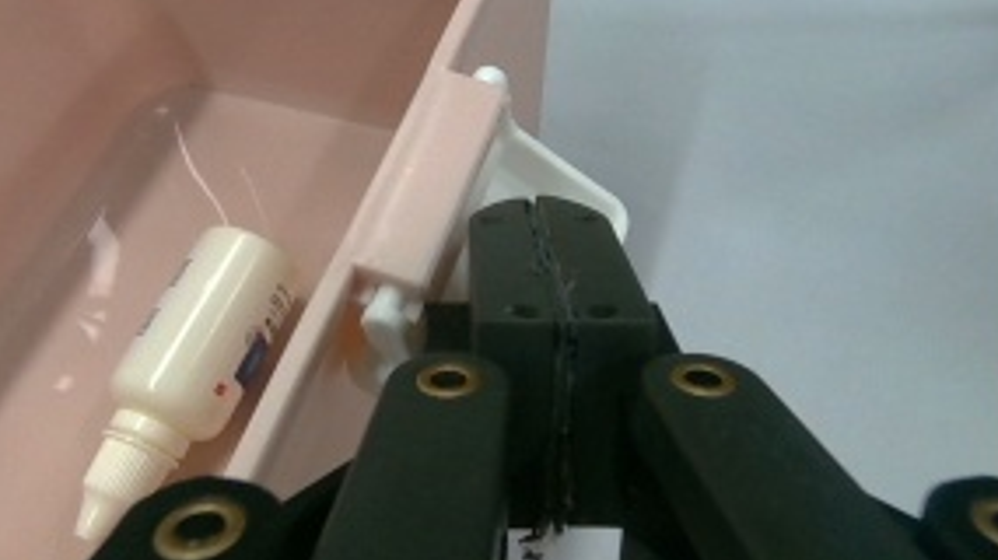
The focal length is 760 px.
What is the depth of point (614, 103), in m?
0.268
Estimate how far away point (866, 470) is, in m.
0.199
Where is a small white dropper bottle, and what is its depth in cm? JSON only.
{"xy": [187, 365], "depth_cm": 18.8}
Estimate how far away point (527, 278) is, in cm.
9.3
